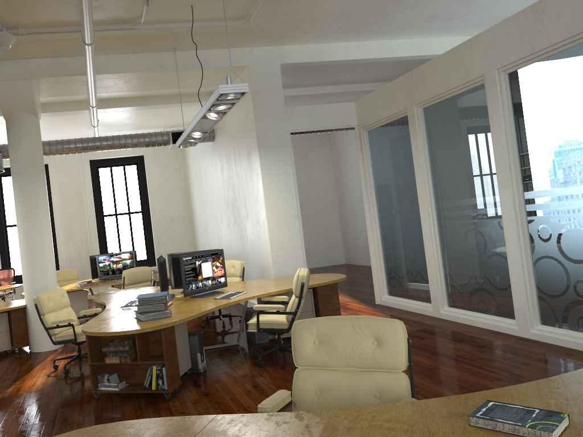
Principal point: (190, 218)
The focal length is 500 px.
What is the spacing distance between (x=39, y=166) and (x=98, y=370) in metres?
3.90

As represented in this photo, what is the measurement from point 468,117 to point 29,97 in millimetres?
6055

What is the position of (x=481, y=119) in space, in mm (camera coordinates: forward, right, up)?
(5881, 3393, 1157)

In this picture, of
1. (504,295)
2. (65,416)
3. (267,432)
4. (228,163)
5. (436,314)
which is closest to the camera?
(267,432)

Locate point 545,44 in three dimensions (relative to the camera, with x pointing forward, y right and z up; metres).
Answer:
(4.88, 3.43, 1.68)

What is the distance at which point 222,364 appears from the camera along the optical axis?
585 centimetres

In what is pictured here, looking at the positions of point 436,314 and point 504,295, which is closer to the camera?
point 504,295

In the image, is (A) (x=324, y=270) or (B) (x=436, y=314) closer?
(B) (x=436, y=314)

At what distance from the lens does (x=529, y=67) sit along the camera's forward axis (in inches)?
204

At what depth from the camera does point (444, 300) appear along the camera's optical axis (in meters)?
6.85

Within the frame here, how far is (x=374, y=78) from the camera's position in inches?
438

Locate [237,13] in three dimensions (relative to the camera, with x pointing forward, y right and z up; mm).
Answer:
(6847, 630, 2783)

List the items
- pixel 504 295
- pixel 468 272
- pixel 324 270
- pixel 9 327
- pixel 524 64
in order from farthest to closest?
pixel 324 270
pixel 9 327
pixel 468 272
pixel 504 295
pixel 524 64

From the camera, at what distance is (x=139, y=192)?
15044mm

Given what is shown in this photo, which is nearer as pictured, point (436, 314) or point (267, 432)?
point (267, 432)

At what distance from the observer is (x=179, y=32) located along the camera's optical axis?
726 centimetres

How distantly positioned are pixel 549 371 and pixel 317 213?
1137 centimetres

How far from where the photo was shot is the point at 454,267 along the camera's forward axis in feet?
21.8

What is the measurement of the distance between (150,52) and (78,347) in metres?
4.58

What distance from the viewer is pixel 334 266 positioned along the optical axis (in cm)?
1524

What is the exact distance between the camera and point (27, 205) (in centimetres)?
779

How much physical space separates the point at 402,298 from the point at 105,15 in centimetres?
600

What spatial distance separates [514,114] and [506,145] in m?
0.34
